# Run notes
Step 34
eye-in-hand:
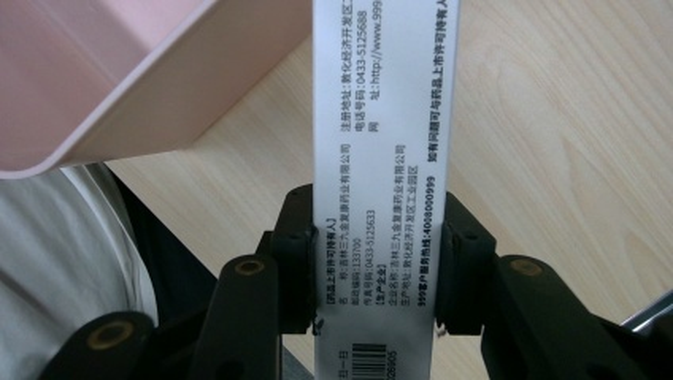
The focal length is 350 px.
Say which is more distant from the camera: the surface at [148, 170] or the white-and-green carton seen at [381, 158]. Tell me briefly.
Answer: The more distant is the surface at [148, 170].
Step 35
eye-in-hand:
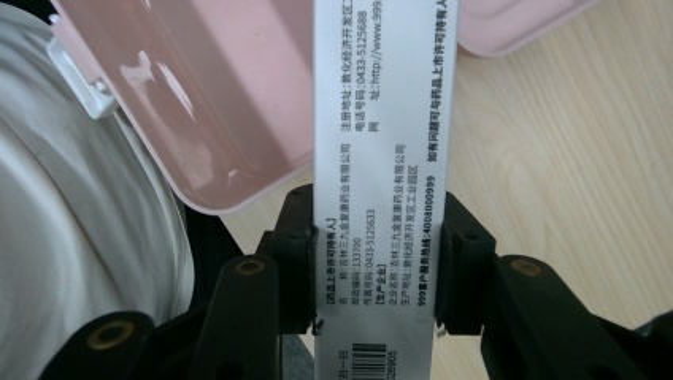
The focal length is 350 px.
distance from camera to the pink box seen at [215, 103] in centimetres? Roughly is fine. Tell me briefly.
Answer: Close to 30 cm.
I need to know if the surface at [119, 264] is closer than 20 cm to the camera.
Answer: No
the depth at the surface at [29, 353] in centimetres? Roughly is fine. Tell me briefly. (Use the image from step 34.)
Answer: Around 24 cm.
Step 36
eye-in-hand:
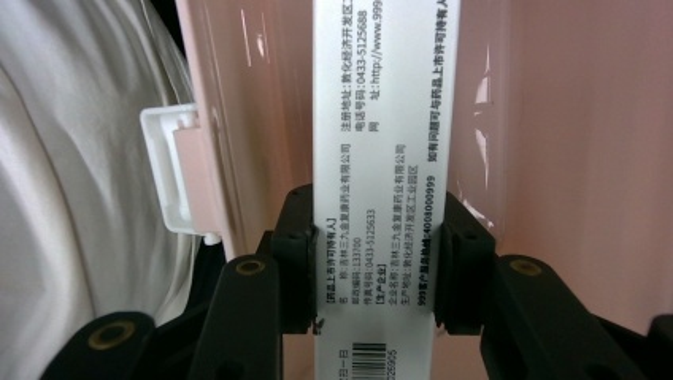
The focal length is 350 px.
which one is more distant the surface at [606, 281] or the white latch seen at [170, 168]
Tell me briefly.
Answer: It's the surface at [606, 281].
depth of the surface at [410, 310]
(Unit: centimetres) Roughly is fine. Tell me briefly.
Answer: It's about 8 cm away.
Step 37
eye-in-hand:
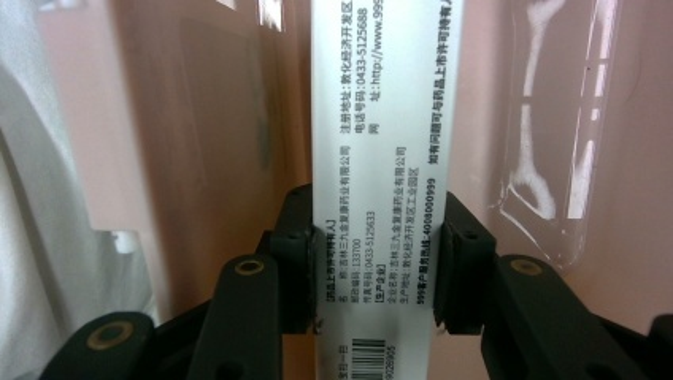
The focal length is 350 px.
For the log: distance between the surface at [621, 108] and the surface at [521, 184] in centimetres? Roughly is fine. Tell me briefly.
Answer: About 5 cm, straight-line.
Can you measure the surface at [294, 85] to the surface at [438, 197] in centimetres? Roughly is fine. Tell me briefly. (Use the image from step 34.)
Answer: Around 18 cm, point to point.
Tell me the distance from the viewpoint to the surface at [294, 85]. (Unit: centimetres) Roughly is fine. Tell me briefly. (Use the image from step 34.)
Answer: Roughly 24 cm from the viewpoint.
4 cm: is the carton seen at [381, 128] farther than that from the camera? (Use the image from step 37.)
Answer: Yes
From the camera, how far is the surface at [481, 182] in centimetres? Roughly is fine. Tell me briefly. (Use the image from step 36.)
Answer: It's roughly 23 cm from the lens.
